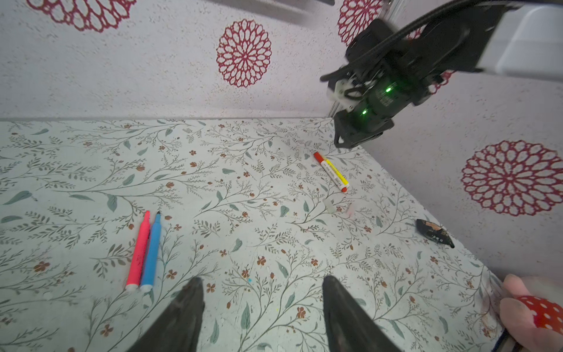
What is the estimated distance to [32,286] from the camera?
0.25 meters

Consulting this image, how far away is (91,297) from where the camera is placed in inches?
10.25

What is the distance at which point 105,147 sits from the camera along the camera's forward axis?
429 millimetres

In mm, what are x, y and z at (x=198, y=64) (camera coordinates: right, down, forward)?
(-180, -279, 538)

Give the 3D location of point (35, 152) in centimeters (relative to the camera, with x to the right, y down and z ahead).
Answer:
(-44.3, -4.0, 37.8)

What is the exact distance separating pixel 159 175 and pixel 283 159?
0.32 m

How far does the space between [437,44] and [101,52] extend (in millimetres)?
605

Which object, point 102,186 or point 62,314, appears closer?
point 62,314

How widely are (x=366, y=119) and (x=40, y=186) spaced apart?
57.1 centimetres

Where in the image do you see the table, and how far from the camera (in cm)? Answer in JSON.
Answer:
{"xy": [274, 182], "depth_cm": 49.2}

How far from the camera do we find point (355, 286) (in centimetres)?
36.5

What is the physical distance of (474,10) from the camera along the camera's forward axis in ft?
0.66

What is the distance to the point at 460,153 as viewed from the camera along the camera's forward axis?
21.46 inches

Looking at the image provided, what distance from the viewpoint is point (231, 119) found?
0.63 metres

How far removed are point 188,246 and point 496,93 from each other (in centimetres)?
76.4

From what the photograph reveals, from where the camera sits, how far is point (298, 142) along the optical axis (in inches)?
25.43

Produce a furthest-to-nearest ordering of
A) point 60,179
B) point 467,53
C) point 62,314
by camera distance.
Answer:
point 60,179
point 62,314
point 467,53

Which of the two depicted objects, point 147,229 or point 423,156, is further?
point 423,156
